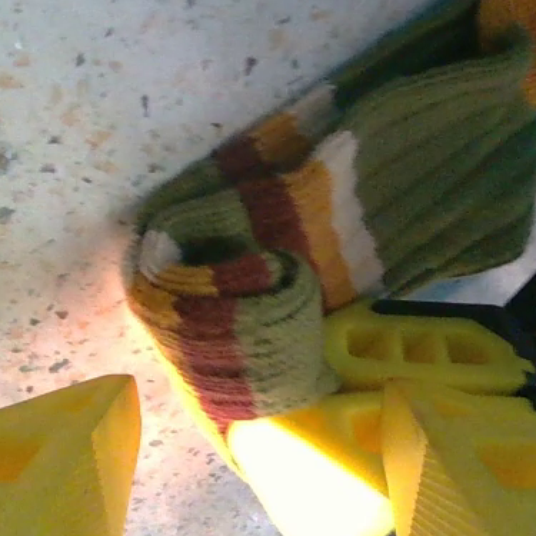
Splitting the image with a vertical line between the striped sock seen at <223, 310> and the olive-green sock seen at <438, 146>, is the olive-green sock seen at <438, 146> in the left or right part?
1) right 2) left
1
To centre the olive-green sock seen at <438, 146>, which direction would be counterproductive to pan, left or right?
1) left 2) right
1
